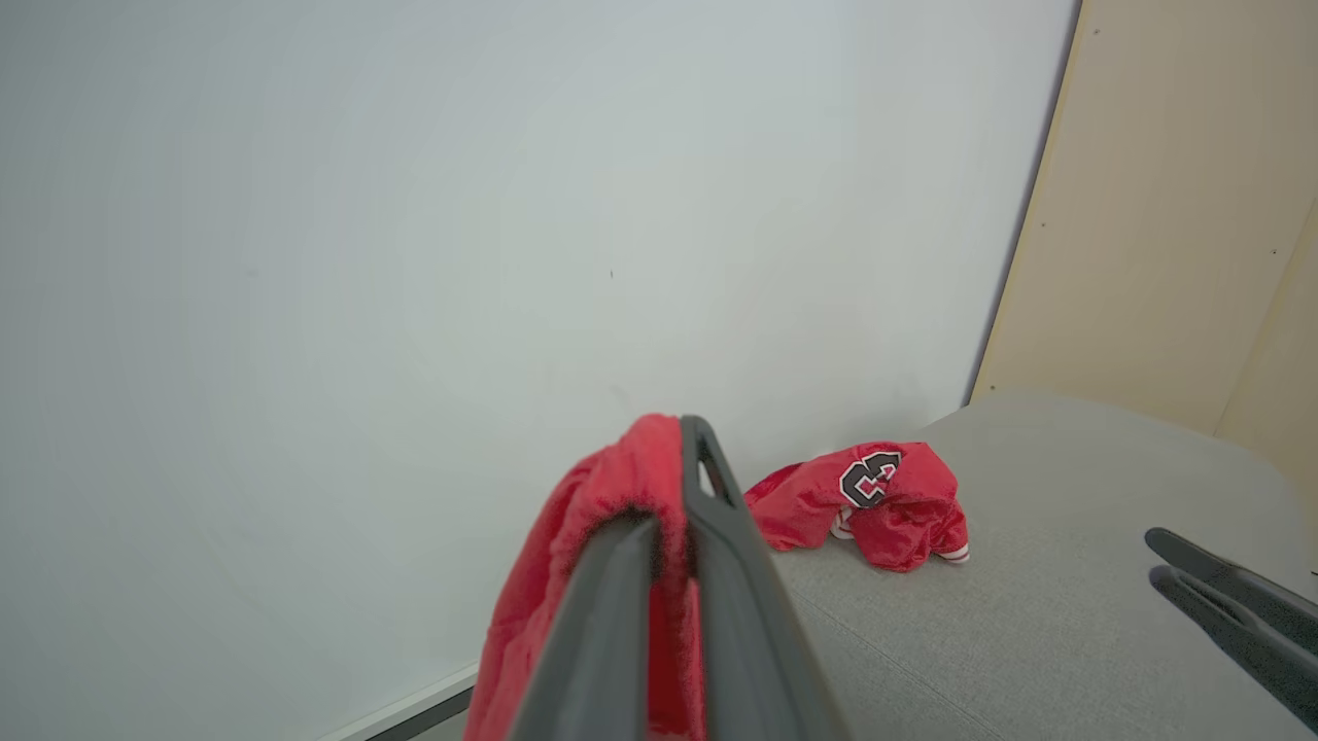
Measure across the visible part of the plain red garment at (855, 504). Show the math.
True span ~ 11.6 cm
Edge pixels: (846, 448), (863, 554)
Apparent span = sqrt((863 - 846)**2 + (554 - 448)**2) = 107 px
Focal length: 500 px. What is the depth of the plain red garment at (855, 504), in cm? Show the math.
Depth = focal length * true span / apparent span = 500 * 11.6 / 107 = 54.2 cm
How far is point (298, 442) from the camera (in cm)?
46.5
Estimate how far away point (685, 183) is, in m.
0.660
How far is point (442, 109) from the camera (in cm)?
45.9
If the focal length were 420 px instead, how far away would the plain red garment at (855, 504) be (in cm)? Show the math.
Depth = focal length * true span / apparent span = 420 * 11.6 / 107 = 45.5 cm
